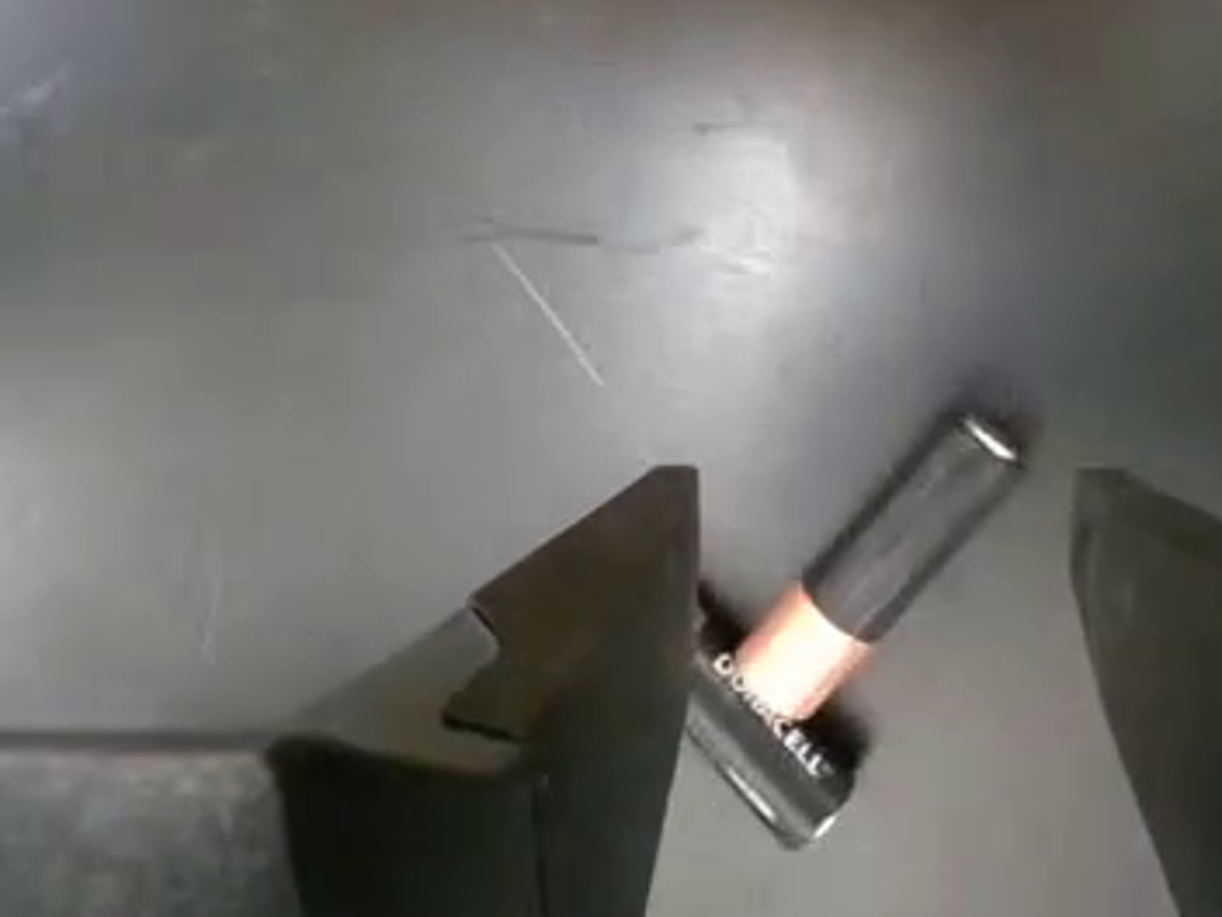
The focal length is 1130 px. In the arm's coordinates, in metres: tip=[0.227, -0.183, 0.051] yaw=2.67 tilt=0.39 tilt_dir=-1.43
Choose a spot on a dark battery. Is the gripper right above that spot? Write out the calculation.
Dark battery: at (869, 602)
Where the gripper would land: (933, 456)
Error right in the picture ≈ -0.008 m
Error up in the picture ≈ -0.021 m
Picture right, in the arm's axes = (cos(yaw), sin(yaw)) = (cos(2.67), sin(2.67)) = (-0.891, 0.454)
Picture up, in the arm's axes = (-sin(yaw), cos(yaw)) = (-0.454, -0.891)
Move = error right * picture right + error up * picture up = -0.008 * (-0.891, 0.454) + (-0.021) * (-0.454, -0.891) = (0.017, 0.015) m
Target = tip + move = (0.227, -0.183) + (0.017, 0.015) = (0.244, -0.168) m
Length of the move = sqrt(0.017^2 + 0.015^2) = 0.023 m
Lined up (within 0.02 m)? 0.023 >= 0.02, so no
